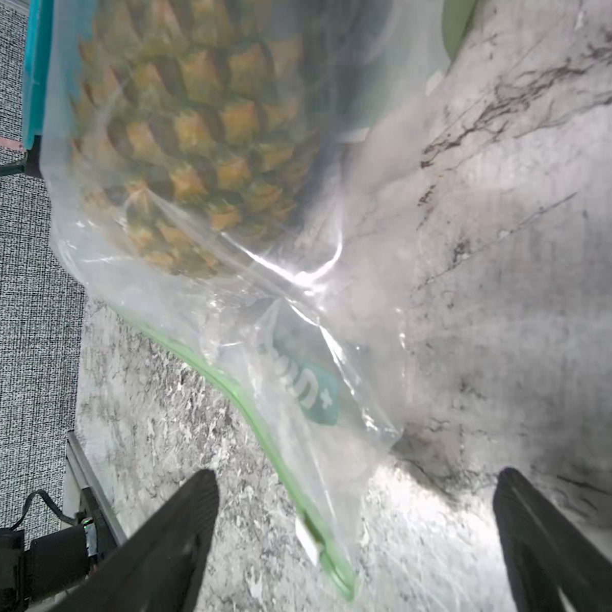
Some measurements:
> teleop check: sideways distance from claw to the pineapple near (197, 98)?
5.9 centimetres left
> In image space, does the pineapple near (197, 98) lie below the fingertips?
No
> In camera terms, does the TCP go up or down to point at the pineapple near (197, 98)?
Up
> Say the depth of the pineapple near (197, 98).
Roughly 12.4 centimetres
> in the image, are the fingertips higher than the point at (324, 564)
Yes
